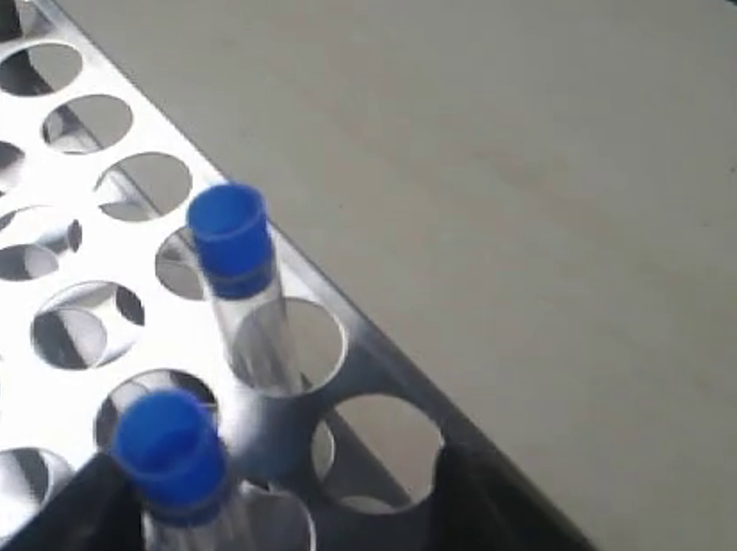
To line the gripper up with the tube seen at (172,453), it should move 1.4 cm to the left and 1.5 cm up.
